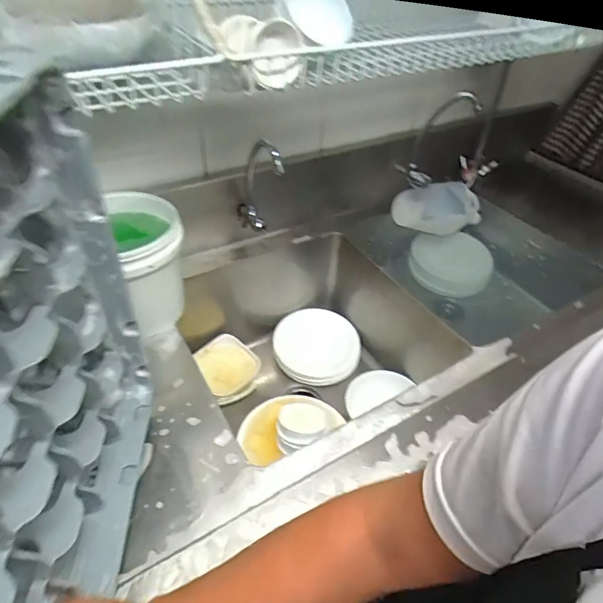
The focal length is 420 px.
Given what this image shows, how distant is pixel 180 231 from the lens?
76.7 centimetres

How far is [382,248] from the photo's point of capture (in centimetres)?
116.6

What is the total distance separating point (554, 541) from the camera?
22.3 centimetres

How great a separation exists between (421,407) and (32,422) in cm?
56.8

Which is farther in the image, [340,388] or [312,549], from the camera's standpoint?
[340,388]

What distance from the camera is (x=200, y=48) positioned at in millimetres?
545

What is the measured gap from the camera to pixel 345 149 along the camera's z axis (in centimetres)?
115.4

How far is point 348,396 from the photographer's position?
1.080 metres

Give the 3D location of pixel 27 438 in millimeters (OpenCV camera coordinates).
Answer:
(-259, 130, 398)

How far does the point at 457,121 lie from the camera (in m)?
1.240

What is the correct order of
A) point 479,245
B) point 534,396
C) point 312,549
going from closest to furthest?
point 534,396, point 312,549, point 479,245

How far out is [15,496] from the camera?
36.9 cm

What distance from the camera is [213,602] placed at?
1.270 ft

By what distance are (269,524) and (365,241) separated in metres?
0.776

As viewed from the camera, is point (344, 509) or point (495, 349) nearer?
point (344, 509)

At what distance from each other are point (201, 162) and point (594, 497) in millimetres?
911

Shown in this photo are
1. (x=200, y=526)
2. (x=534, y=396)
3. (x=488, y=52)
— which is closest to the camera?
(x=534, y=396)

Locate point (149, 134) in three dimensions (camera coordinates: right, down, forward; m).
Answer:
(-0.312, -0.345, 0.868)

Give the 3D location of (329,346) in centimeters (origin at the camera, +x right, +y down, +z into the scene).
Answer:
(8.1, 13.2, 122.3)

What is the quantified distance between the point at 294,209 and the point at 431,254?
0.425 meters

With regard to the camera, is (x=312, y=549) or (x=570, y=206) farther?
(x=570, y=206)

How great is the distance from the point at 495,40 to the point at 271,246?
0.626m

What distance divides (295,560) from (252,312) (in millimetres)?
899
